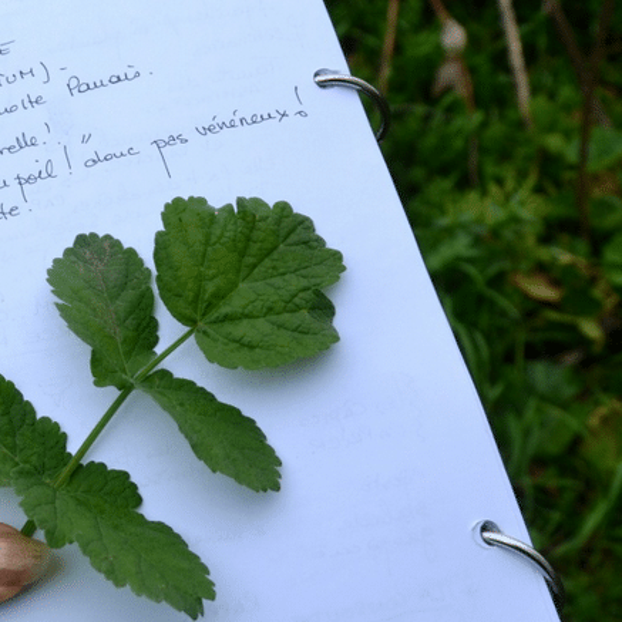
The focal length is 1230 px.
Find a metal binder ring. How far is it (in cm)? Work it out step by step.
Pixel: (528, 554)
Endpoints: (483, 521), (565, 594)
Size in the image = sqrt((565 - 483)^2 + (594 - 521)^2) = 110 px
True size ≈ 2.6 cm
Distance from the camera = focal length * true size / size in the image = 1230 * 2.6 / 110 = 29.1 cm
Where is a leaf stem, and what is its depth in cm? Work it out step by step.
Pixel: (113, 412)
Endpoints: (24, 534), (191, 328)
Size in the image = sqrt((191 - 24)^2 + (534 - 328)^2) = 265 px
True size ≈ 6.1 cm
Distance from the camera = focal length * true size / size in the image = 1230 * 6.1 / 265 = 28.3 cm
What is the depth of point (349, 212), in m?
0.318
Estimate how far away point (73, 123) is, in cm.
32.6
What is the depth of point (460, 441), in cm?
30.1
